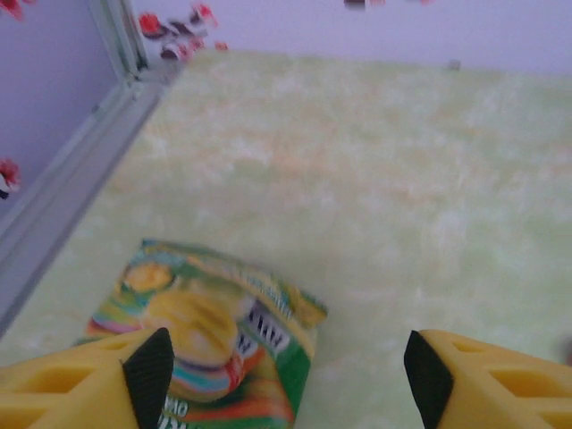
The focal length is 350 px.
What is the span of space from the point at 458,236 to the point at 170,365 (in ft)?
0.75

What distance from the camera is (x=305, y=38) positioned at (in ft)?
1.39

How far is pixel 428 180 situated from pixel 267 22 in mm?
273

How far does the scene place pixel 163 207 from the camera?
0.899 ft

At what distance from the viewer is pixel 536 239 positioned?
10.04 inches

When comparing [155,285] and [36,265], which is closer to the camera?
[155,285]

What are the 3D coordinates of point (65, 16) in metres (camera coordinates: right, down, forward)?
(-0.226, -0.203, 0.357)

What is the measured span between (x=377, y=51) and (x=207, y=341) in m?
0.39

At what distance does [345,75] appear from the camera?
405mm

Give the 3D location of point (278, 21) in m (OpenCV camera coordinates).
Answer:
(-0.009, -0.228, 0.412)

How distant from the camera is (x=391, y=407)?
18.5 cm

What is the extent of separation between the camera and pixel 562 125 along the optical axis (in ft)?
1.12

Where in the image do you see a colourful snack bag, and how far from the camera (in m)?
[206, 344], 0.177 m

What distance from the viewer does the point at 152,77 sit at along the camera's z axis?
1.425 ft

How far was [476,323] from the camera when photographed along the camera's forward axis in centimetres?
21.4

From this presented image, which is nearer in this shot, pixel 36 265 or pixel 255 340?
pixel 255 340

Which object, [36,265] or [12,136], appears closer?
[36,265]

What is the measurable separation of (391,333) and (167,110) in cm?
29.8
